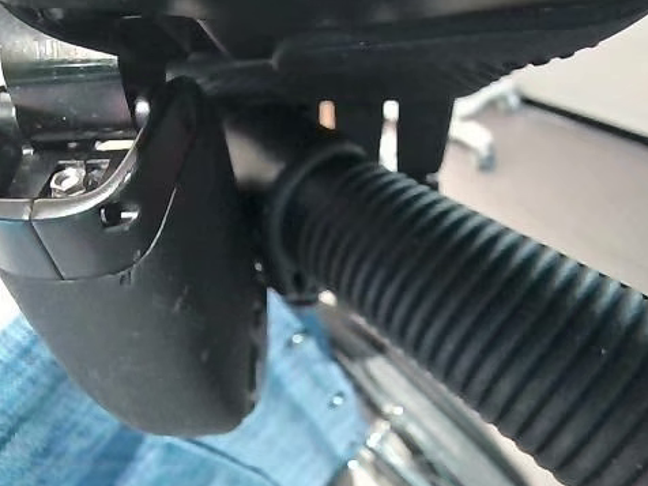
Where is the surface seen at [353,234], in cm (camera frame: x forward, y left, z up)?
(6.9, -0.5, 0.1)

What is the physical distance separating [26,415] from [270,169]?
11.2 cm

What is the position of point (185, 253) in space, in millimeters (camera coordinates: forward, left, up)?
(60, 21, -2)

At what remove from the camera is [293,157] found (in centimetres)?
7.5

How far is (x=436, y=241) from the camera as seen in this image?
0.211 ft

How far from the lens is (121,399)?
2.93 inches

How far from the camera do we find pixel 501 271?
6.0 cm

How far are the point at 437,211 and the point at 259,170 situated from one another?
3.3 centimetres

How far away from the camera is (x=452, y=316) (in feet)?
0.200

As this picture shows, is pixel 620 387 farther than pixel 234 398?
No

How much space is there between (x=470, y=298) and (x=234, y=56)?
5.0cm

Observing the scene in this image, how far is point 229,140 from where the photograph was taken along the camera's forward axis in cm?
7.9

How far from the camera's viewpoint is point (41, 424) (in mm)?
125

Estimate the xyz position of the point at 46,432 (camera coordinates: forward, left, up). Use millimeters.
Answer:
(120, 83, -57)

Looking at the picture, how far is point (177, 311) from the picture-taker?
6.4 centimetres

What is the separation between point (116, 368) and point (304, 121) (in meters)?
0.056

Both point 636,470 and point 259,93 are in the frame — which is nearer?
point 636,470

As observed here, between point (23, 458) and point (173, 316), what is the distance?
98 mm

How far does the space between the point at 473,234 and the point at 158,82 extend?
0.052m

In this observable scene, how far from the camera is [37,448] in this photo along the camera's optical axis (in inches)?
4.68

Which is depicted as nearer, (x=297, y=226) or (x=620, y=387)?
(x=620, y=387)
